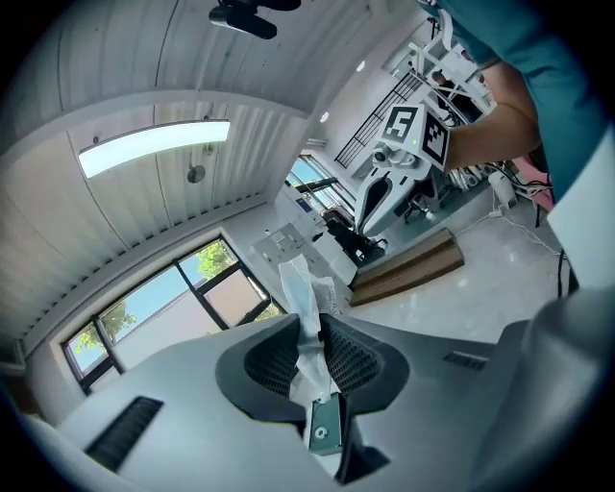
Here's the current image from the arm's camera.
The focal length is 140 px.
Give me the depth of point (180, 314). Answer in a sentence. The depth of point (180, 314) is 1794 mm.
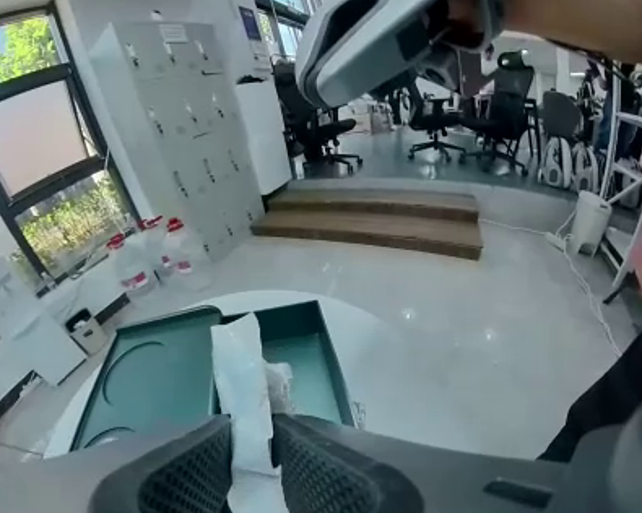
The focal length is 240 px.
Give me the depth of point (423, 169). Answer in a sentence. The depth of point (423, 169) is 2675 mm.
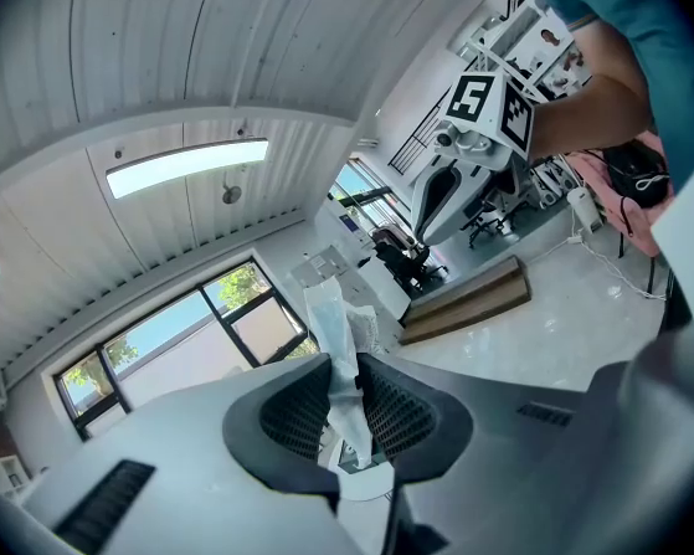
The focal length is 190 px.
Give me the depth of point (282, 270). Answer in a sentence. The depth of point (282, 270) is 3084 mm.
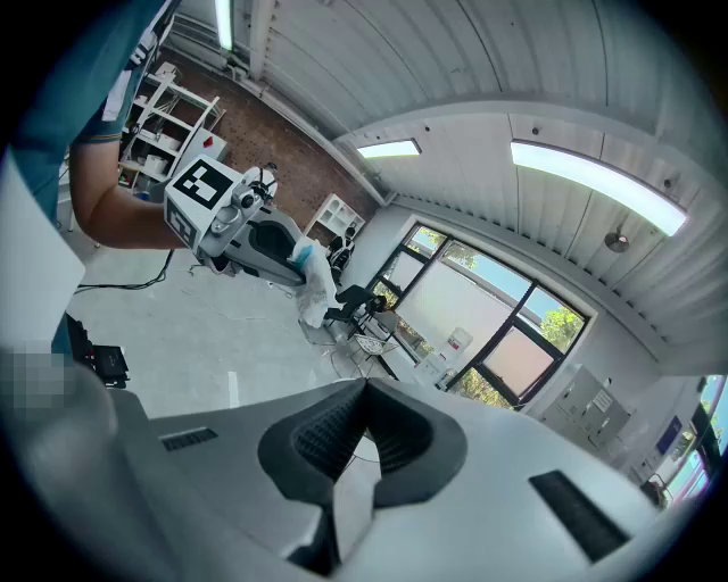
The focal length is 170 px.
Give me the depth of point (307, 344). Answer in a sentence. The depth of point (307, 344) is 2214 mm.
